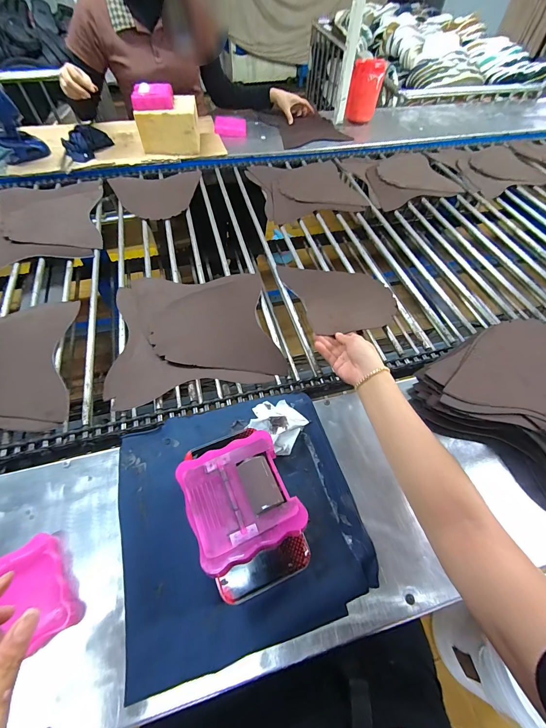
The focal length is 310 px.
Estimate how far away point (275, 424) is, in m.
0.449
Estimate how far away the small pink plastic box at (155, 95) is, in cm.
90.1
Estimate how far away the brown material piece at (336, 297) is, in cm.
69.3
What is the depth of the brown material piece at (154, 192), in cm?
89.1
